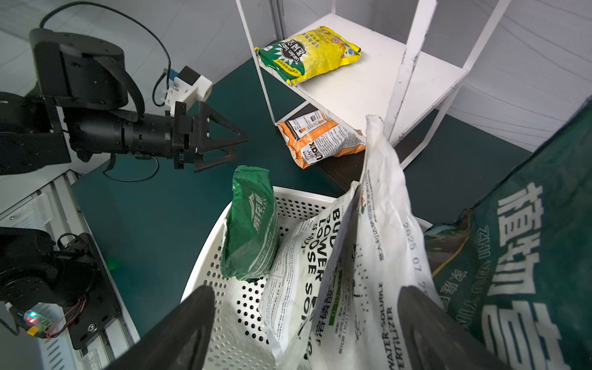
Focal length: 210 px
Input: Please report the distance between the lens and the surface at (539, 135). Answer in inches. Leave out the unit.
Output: 16.7
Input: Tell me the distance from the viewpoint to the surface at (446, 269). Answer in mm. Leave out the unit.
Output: 178
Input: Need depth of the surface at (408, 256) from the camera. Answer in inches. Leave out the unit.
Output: 4.3
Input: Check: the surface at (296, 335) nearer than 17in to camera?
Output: Yes
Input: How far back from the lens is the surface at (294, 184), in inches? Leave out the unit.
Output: 18.1
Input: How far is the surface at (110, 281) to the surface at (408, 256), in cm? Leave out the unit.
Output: 52.2
